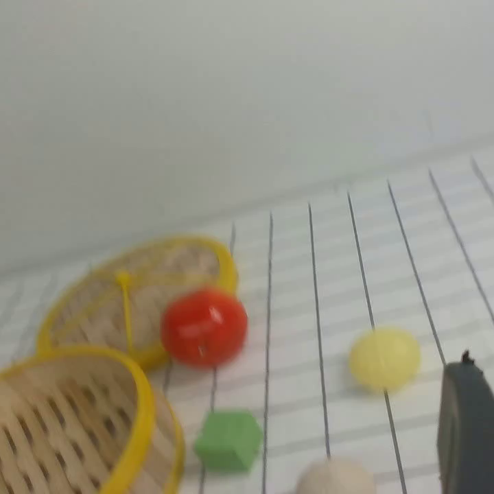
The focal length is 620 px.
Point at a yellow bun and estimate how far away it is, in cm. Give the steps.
Location: (384, 358)
Endpoints: (348, 360), (420, 360)
Size in pixels = 420 − 348 = 72 px
Real size ≈ 5.4 cm
Distance from the camera = focal length × real size ÷ size in pixels = 620 × 5.4 ÷ 72 = 46.5 cm
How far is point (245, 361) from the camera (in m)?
0.55
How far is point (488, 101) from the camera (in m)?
0.69
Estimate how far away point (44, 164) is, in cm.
72.4
